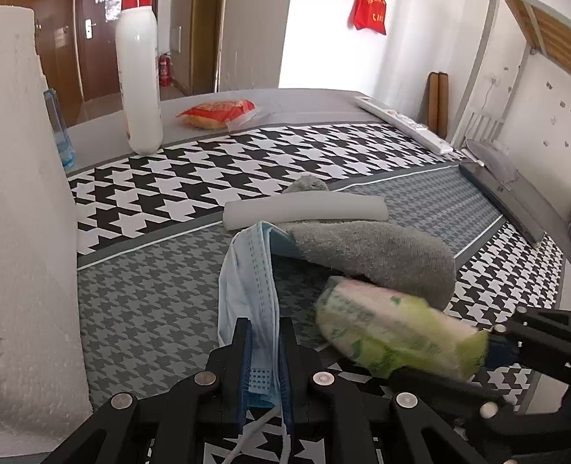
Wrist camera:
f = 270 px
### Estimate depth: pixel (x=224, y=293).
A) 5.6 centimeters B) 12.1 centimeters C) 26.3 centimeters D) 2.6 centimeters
B

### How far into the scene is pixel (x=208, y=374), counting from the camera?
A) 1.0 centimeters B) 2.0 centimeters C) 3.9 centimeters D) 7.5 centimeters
D

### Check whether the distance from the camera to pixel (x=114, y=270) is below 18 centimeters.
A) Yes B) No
A

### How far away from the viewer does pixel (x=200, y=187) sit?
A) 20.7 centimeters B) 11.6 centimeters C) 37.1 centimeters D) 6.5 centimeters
A

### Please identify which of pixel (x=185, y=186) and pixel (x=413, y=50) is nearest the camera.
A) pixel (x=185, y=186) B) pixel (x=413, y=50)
A

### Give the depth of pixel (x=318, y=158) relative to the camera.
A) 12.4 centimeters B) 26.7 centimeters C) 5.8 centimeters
B

